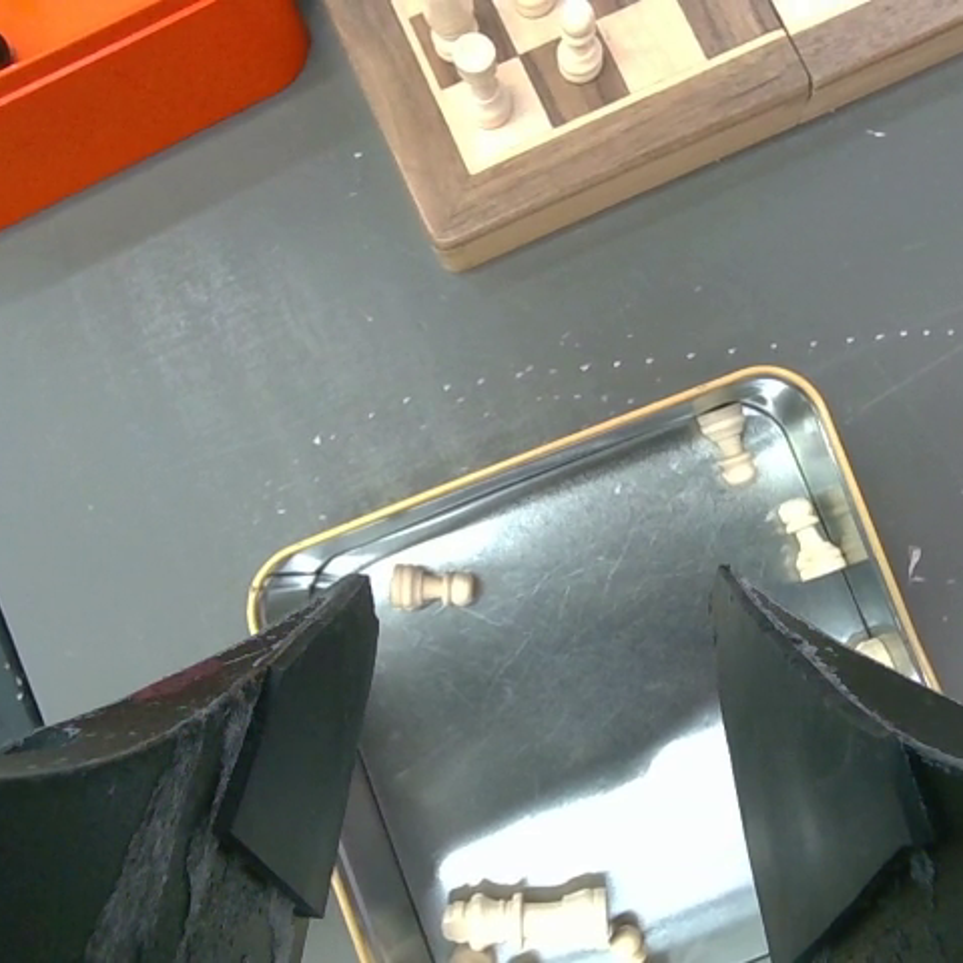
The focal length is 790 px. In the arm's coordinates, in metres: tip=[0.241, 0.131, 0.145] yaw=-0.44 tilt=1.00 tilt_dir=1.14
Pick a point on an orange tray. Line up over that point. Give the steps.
Orange tray: at (111, 81)
Going straight down, the gripper lands at: (554, 590)
Error right in the picture ≈ -0.151 m
Error up in the picture ≈ 0.170 m
Picture right, in the arm's axes = (cos(yaw), sin(yaw)) = (cos(-0.44), sin(-0.44)) = (0.905, -0.426)
Picture up, in the arm's axes = (-sin(yaw), cos(yaw)) = (0.426, 0.905)
Move = error right × picture right + error up × picture up = -0.151 × (0.905, -0.426) + 0.170 × (0.426, 0.905) = (-0.064, 0.218) m
Goal = tip + move = (0.241, 0.131) + (-0.064, 0.218) = (0.177, 0.349) m
Distance to move = √((-0.064)² + 0.218²) = 0.227 m
Lined up already (within 0.02 m)? 0.227 ≥ 0.02, so no
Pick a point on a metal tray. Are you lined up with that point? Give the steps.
Metal tray: at (544, 747)
Going straight down, the gripper lands at: (554, 590)
Error right in the picture ≈ -0.003 m
Error up in the picture ≈ -0.055 m
Picture right, in the arm's axes = (cos(yaw), sin(yaw)) = (cos(-0.44), sin(-0.44)) = (0.905, -0.426)
Picture up, in the arm's axes = (-sin(yaw), cos(yaw)) = (0.426, 0.905)
Move = error right × picture right + error up × picture up = -0.003 × (0.905, -0.426) + (-0.055) × (0.426, 0.905) = (-0.026, -0.048) m
Goal = tip + move = (0.241, 0.131) + (-0.026, -0.048) = (0.215, 0.083) m
Distance to move = √((-0.026)² + (-0.048)²) = 0.055 m
Lined up (within 0.02 m)? 0.055 ≥ 0.02, so no
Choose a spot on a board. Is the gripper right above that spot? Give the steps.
Board: at (705, 79)
Going straight down, the gripper lands at: (554, 590)
Error right in the picture ≈ 0.052 m
Error up in the picture ≈ 0.177 m
Picture right, in the arm's axes = (cos(yaw), sin(yaw)) = (cos(-0.44), sin(-0.44)) = (0.905, -0.426)
Picture up, in the arm's axes = (-sin(yaw), cos(yaw)) = (0.426, 0.905)
Move = error right × picture right + error up × picture up = 0.052 × (0.905, -0.426) + 0.177 × (0.426, 0.905) = (0.122, 0.138) m
Goal = tip + move = (0.241, 0.131) + (0.122, 0.138) = (0.363, 0.269) m
Distance to move = √(0.122² + 0.138²) = 0.184 m
Lined up (within 0.02 m)? 0.184 ≥ 0.02, so no
